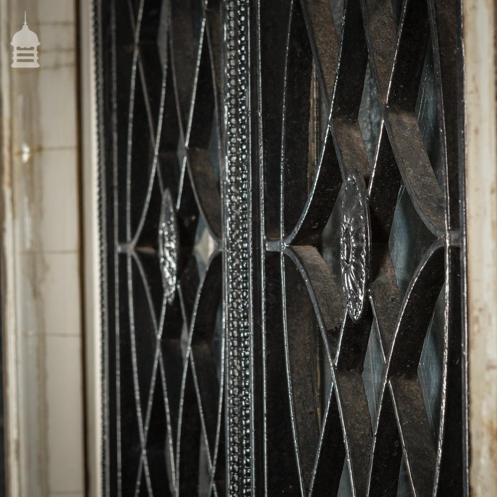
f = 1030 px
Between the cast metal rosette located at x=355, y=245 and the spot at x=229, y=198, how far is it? Estimated: 14.0 cm.
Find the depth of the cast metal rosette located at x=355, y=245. 68.1 cm, roughly.
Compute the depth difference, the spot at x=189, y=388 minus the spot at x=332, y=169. The gap is 15.1 cm.
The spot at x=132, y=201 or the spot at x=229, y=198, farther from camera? It would be the spot at x=132, y=201.
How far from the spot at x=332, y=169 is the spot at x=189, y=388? It comes to 25.4 cm.
